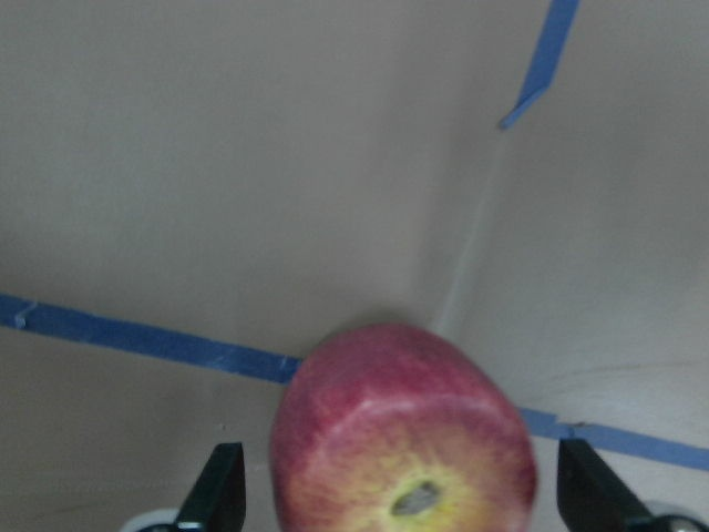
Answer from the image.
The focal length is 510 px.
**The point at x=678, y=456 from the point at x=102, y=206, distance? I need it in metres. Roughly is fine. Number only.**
0.24

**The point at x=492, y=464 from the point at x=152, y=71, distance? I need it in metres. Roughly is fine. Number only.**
0.15

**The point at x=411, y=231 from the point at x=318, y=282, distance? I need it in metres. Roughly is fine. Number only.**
0.04

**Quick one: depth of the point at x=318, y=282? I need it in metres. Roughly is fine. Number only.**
0.17

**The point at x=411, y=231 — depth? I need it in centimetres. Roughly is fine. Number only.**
18

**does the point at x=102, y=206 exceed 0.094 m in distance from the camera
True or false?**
true

